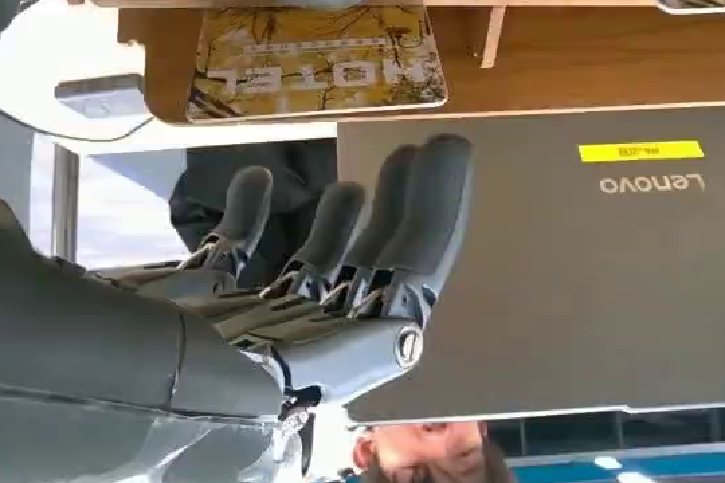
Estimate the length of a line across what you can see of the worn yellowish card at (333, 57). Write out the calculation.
Physical size ~ 5.2 cm
Edge pixels: (196, 66), (436, 52)
Apparent size = sqrt((436 - 196)**2 + (66 - 52)**2) = 240 px
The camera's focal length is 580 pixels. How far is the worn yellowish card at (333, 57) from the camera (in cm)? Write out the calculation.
Depth = focal length * physical size / apparent size = 580 * 5.2 / 240 = 12.6 cm
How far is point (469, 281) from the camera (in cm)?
29.4
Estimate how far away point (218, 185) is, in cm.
85.3
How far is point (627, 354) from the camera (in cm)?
27.3
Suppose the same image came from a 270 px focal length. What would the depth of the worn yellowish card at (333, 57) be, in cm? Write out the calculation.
Depth = focal length * physical size / apparent size = 270 * 5.2 / 240 = 5.8 cm
